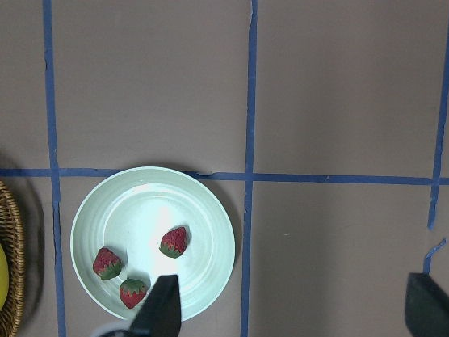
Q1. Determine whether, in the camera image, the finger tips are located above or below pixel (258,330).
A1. Above.

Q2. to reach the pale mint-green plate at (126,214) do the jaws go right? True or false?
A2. False

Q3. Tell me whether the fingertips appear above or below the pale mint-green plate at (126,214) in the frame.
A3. Below.

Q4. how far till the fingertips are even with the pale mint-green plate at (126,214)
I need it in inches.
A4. Roughly 11.6 in.

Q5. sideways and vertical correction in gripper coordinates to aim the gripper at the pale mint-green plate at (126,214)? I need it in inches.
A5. Left: 7.4 in, down: 2.0 in.

